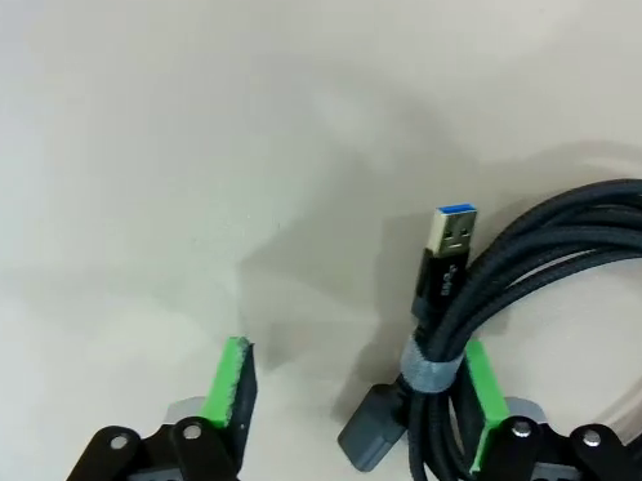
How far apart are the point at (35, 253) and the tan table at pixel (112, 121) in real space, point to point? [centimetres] 6.7 centimetres.
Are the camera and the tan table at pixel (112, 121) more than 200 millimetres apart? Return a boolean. False
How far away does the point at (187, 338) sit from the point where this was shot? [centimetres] 16.2 centimetres.
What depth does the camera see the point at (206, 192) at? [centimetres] 14.3 centimetres.
